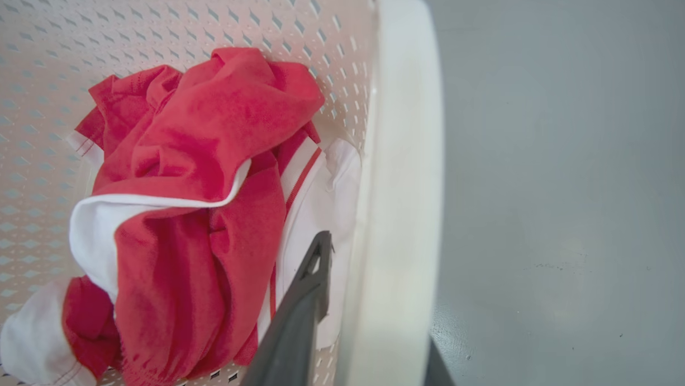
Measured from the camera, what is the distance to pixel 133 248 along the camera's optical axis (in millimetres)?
99

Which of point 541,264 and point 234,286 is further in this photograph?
point 541,264

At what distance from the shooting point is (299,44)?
12.4 cm

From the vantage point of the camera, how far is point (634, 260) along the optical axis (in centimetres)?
15.6

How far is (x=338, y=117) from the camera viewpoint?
15.0 centimetres

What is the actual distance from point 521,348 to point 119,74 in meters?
0.29

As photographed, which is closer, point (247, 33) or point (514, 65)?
point (247, 33)

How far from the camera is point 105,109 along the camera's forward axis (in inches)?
6.81

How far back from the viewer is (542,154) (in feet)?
0.56

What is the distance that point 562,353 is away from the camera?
0.524ft

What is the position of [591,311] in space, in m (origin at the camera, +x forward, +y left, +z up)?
(0.159, -0.147, -0.070)

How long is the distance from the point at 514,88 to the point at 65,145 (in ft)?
1.04

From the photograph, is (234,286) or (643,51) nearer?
(234,286)

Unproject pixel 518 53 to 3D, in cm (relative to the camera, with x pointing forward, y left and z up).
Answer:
(17.9, -11.7, 9.3)

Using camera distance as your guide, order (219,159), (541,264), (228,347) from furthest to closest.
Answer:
1. (541,264)
2. (228,347)
3. (219,159)

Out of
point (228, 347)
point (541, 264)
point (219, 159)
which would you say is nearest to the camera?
point (219, 159)

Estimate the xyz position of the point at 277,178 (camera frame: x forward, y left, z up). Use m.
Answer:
(0.126, 0.030, 0.007)

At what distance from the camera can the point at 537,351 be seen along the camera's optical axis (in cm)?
16.2

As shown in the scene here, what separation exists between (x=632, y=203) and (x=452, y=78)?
134mm

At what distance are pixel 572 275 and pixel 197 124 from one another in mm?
214

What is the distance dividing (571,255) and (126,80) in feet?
0.94

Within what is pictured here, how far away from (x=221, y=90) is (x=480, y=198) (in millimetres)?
157

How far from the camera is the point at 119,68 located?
0.523 ft
